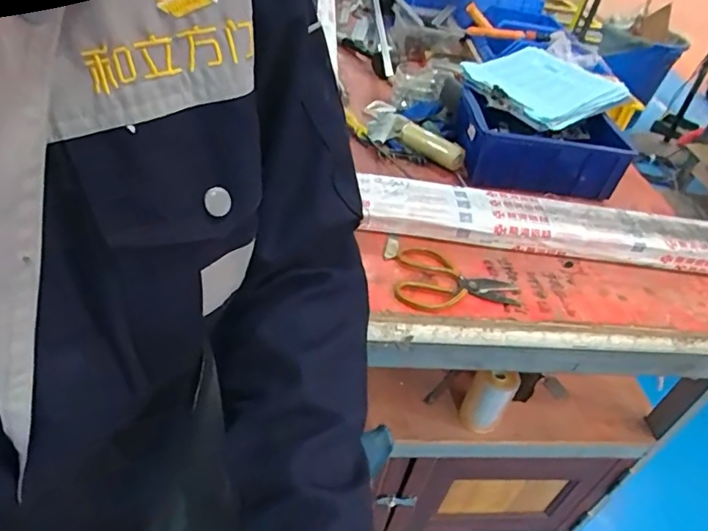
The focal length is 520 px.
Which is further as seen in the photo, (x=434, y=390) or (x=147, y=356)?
(x=434, y=390)

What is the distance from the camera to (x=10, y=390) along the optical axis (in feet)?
0.73

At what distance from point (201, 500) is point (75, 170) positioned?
10.89 inches

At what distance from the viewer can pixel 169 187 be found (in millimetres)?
236

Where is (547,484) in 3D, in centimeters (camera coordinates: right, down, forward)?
(37.8, 42.8, 100.4)

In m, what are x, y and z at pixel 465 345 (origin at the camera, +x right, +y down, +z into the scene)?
(0.149, 0.107, 0.694)

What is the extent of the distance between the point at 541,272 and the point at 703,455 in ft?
3.61

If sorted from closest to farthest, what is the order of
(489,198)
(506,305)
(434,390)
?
(506,305)
(489,198)
(434,390)

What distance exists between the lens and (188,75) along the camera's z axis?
0.744 feet

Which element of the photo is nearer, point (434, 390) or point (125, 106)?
point (125, 106)

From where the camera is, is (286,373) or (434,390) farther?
(434,390)

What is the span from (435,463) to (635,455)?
35.4cm

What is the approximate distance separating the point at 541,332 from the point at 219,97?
1.887 feet

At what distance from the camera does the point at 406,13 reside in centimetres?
139.1

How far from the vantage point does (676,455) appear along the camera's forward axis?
1.44 m

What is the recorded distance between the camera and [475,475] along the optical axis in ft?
3.19

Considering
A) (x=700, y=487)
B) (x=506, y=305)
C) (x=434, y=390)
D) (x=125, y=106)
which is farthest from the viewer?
(x=700, y=487)

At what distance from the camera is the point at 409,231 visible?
0.77 m

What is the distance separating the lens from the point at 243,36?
0.768 feet

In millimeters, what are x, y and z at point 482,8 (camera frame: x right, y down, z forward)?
(343, -682, 1393)

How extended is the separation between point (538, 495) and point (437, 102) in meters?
0.82

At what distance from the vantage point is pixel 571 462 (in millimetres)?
935

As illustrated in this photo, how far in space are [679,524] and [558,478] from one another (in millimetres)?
666
